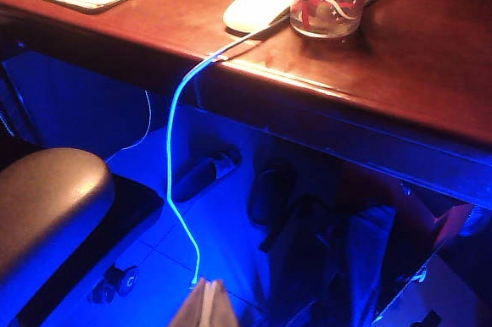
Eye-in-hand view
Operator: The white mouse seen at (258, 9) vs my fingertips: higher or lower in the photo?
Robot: higher
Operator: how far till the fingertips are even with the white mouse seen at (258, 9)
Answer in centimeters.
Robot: approx. 36.9 centimeters
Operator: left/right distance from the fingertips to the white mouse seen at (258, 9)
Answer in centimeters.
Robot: right 1.7 centimeters
